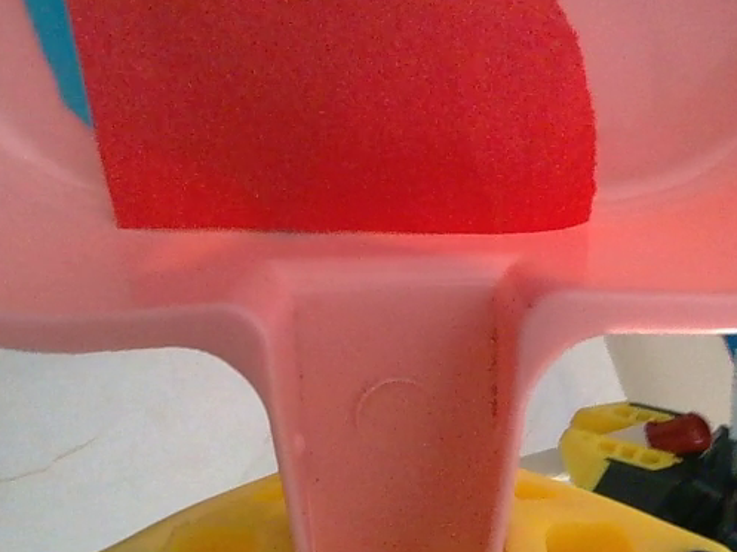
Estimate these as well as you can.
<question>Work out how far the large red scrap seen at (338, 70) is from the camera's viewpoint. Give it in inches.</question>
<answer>2.9 in or so.</answer>
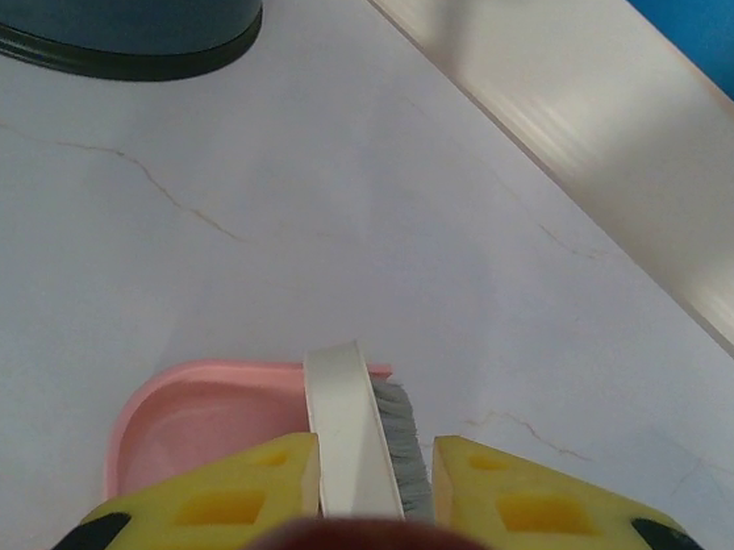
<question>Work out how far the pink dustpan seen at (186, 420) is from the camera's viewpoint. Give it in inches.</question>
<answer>7.8 in or so.</answer>
